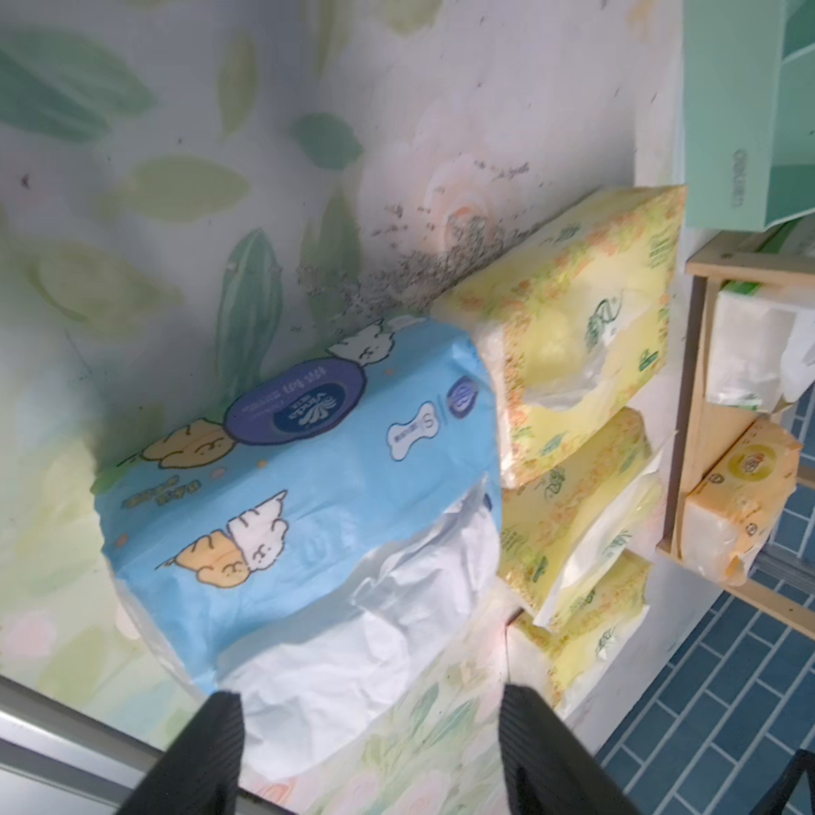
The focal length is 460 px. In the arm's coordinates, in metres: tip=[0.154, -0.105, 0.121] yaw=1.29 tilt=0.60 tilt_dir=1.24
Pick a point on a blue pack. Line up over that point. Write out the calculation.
Blue pack: at (299, 496)
Going straight down, the gripper lands at: (263, 533)
Gap right in the image ≈ 0.013 m
Gap up in the image ≈ 0.008 m
Image right, in the arm's axes = (cos(yaw), sin(yaw)) = (cos(1.29), sin(1.29)) = (0.277, 0.961)
Image up, in the arm's axes = (-sin(yaw), cos(yaw)) = (-0.961, 0.277)
Move = gap right × image right + gap up × image up = 0.013 × (0.277, 0.961) + 0.008 × (-0.961, 0.277) = (-0.004, 0.015) m
Target = tip + move = (0.154, -0.105) + (-0.004, 0.015) = (0.150, -0.090) m
Length of the move = √((-0.004)² + 0.015²) = 0.016 m
Lined up before the move (within 0.02 m)? 0.016 < 0.02, so yes
